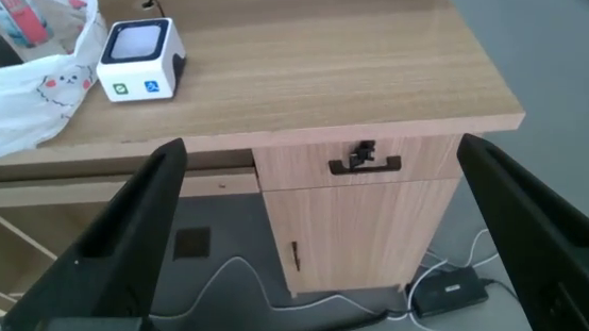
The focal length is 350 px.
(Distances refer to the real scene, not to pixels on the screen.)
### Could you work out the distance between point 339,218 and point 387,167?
Around 183 millimetres.

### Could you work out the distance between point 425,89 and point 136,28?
Around 427 millimetres.

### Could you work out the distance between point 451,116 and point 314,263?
Around 505 millimetres.

